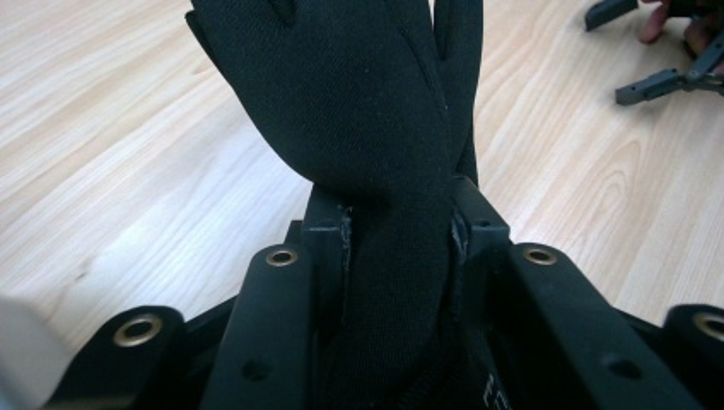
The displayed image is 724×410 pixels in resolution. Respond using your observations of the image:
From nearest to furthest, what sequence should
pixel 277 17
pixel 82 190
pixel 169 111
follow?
pixel 277 17 → pixel 82 190 → pixel 169 111

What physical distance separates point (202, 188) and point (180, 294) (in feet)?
0.228

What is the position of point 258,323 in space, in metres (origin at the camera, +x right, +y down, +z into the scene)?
(-0.016, 0.019, 0.059)

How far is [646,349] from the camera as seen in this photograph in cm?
5.3

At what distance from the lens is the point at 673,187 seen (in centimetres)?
29.4

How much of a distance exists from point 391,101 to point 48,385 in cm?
22.6

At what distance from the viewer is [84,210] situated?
23.1 centimetres

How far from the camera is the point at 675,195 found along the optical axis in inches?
11.44

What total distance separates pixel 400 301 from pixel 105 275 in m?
0.207

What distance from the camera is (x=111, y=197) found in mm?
237

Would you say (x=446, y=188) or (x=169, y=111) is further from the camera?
(x=169, y=111)

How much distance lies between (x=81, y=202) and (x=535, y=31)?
15.41 inches

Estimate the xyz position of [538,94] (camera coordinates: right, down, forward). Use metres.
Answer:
(0.150, -0.094, 0.313)

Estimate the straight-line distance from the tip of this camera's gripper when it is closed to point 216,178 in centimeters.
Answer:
17.7

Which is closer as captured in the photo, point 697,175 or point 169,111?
point 169,111

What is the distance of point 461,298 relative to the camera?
0.088 m

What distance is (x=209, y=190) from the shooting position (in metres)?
0.246

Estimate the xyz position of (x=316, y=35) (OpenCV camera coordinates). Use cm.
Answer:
(-1.0, -3.6, 7.9)

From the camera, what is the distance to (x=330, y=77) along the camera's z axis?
81mm

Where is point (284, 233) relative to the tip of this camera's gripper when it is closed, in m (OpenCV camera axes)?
(-0.061, 0.016, 0.130)

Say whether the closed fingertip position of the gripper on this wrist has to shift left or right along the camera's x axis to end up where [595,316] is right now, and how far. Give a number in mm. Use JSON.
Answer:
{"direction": "right", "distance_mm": 28}

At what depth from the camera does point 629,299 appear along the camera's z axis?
253 mm

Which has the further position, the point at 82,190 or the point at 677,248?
the point at 677,248

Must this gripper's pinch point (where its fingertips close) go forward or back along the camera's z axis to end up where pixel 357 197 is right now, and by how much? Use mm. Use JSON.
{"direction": "back", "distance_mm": 18}

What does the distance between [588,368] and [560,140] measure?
0.288 m

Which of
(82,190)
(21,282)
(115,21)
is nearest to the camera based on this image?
(21,282)
